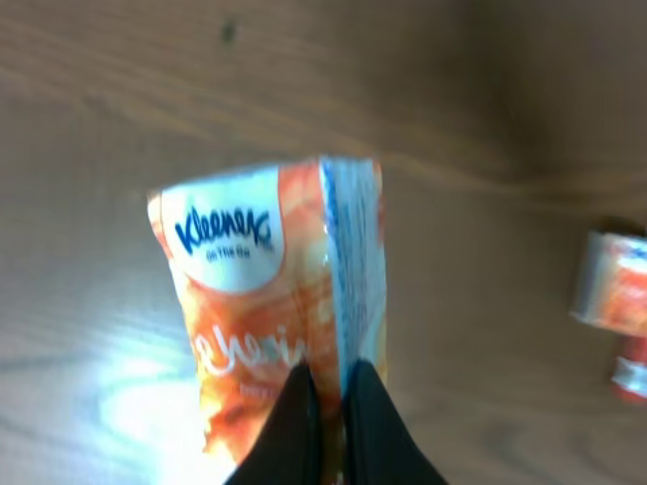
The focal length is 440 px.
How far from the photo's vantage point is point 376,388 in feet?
0.260

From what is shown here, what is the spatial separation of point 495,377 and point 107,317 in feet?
0.969

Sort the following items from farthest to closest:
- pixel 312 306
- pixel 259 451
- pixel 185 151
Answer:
pixel 185 151 > pixel 312 306 > pixel 259 451

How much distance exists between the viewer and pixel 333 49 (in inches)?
12.44

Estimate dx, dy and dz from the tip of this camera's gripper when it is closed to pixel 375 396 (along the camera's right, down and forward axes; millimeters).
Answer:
(9, -8, -19)

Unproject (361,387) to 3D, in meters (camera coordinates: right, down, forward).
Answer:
(0.007, 0.026, 0.079)

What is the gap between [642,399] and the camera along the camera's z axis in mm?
345

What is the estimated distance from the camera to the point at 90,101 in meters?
0.307

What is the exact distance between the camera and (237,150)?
0.316 meters

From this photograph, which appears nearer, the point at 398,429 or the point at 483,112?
the point at 398,429

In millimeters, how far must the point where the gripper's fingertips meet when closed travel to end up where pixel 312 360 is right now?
14

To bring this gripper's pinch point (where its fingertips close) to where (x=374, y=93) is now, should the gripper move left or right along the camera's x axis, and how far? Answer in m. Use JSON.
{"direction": "right", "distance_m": 0.037}

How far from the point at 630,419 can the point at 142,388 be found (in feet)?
1.250

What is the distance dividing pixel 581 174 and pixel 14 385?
1.482 feet

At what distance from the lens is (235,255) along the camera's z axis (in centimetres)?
9.1

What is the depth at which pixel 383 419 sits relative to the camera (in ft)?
0.224

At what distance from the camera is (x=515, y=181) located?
33.0cm

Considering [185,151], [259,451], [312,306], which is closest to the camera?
[259,451]

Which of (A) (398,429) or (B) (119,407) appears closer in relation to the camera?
(A) (398,429)

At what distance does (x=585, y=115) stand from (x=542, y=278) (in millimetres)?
129

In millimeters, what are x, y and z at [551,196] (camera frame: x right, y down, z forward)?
(175, -36, 332)

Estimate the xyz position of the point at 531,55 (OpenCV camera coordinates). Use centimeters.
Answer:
(15.7, -14.1, 32.6)

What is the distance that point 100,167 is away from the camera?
31.1 cm

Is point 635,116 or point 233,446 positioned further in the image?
point 635,116

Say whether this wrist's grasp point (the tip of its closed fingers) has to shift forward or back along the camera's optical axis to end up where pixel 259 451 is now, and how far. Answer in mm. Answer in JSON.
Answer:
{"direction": "back", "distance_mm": 34}

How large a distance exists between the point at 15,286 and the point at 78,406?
0.098 m
